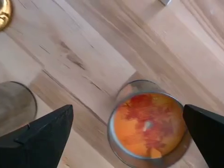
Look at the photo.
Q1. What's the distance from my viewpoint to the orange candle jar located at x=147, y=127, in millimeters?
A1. 149mm from the camera.

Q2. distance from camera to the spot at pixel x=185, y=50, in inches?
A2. About 7.9in from the camera.

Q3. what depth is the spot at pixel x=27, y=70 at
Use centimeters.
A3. Roughly 23.2cm.

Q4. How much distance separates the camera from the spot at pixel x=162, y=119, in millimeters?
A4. I'd say 146mm.

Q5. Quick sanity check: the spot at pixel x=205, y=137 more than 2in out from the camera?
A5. Yes.

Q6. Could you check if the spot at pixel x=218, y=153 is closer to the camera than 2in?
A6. No.

